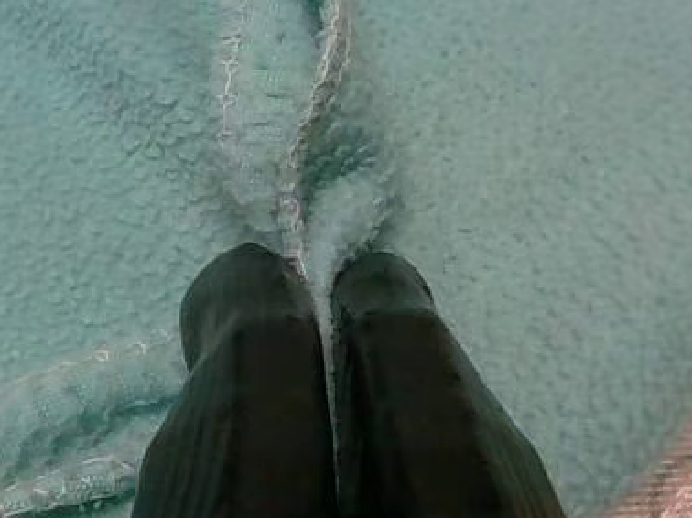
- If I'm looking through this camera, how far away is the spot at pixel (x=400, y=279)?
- 8.7 cm
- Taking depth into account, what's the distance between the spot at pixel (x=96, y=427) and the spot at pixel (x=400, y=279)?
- 4.1 cm
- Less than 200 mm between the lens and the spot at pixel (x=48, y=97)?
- Yes
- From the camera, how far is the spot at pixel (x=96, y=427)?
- 8.9 cm
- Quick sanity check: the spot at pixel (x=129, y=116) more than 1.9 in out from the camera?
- Yes
